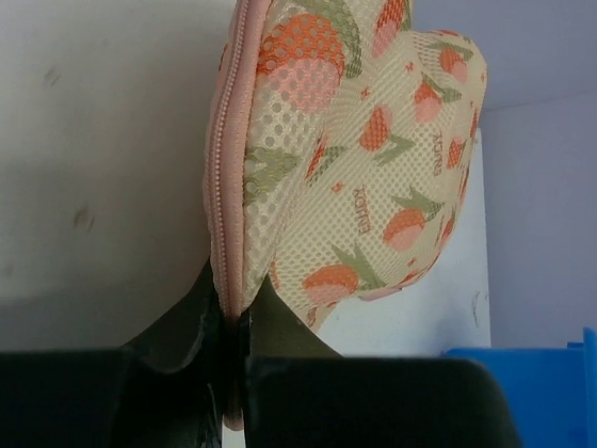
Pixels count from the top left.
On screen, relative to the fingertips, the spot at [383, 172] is higher.
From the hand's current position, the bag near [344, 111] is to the right.
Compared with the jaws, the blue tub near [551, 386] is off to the right.
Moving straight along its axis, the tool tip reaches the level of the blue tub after 0.024 m.
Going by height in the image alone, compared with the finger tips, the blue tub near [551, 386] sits lower.
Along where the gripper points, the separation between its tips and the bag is 0.045 m.
